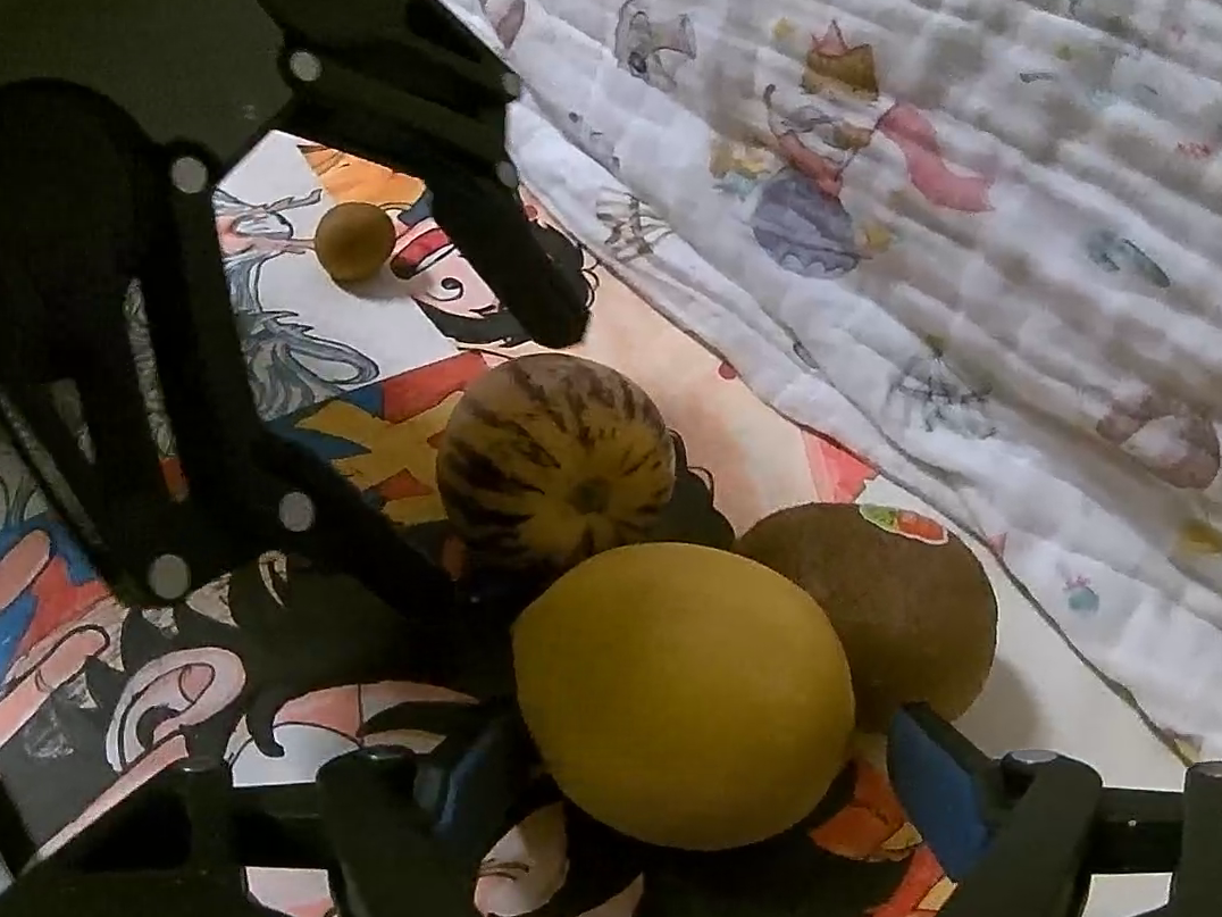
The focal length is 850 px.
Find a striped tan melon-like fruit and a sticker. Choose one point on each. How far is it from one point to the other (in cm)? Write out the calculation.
Striped tan melon-like fruit: pixel (558, 458), depth: about 17.1 cm
Sticker: pixel (905, 525), depth: about 18.7 cm
Difference in the image plane: about 7.6 cm
Depth difference = 18.7 - 17.1 = 1.6 cm
Straight-line distance = sqrt(difference in the image plane^2 + depth difference^2) = sqrt(7.6^2 + 1.6^2) = 7.8 cm
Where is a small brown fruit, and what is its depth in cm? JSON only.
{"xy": [353, 239], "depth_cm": 25.3}
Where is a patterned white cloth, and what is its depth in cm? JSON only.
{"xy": [1101, 128], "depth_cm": 18.8}
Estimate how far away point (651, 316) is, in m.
0.292
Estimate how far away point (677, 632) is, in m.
0.139
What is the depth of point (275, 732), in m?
0.149
